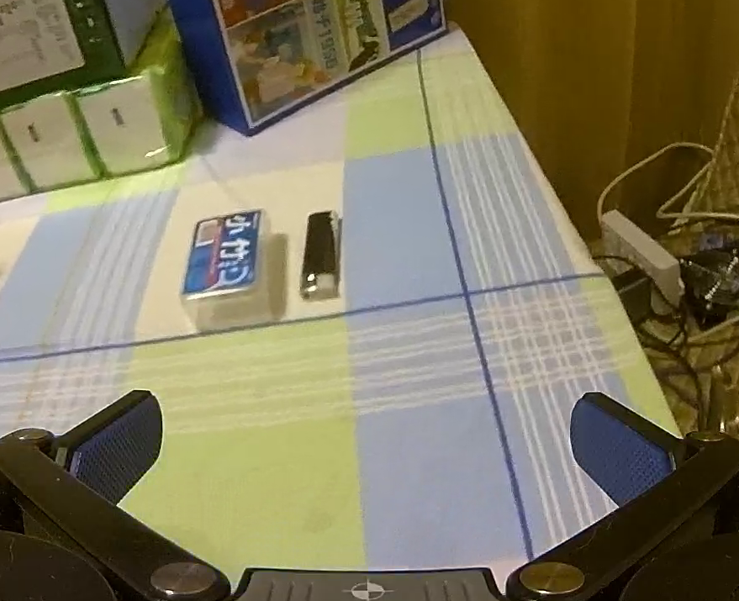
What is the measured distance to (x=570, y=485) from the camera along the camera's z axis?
0.967 feet

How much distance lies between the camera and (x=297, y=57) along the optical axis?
56.4cm

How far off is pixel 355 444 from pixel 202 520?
0.09m

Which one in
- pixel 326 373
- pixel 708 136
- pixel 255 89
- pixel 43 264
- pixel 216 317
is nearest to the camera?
pixel 326 373

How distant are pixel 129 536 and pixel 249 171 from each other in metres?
0.49

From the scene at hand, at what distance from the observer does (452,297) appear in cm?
39.8

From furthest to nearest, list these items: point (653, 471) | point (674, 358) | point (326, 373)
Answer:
point (674, 358)
point (326, 373)
point (653, 471)

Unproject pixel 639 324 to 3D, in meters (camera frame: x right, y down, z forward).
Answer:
(0.345, 0.035, 0.759)

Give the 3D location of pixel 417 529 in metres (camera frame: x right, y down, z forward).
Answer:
(0.023, 0.111, 0.291)

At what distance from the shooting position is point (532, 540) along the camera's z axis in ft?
0.91

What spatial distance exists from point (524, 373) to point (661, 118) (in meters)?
0.69

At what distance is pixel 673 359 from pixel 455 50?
453 mm

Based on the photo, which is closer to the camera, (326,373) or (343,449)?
(343,449)

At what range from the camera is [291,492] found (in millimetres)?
317

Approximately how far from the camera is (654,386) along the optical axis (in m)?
0.33

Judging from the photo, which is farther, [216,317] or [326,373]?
[216,317]

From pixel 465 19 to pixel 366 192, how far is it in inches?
14.57

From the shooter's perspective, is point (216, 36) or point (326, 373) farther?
point (216, 36)

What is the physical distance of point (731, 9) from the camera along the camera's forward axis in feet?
2.42

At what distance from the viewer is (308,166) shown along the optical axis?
52.6 centimetres

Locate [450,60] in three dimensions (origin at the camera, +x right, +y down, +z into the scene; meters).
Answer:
(0.086, -0.252, 0.630)

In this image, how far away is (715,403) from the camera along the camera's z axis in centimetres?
50.2

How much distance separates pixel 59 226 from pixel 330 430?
0.34m
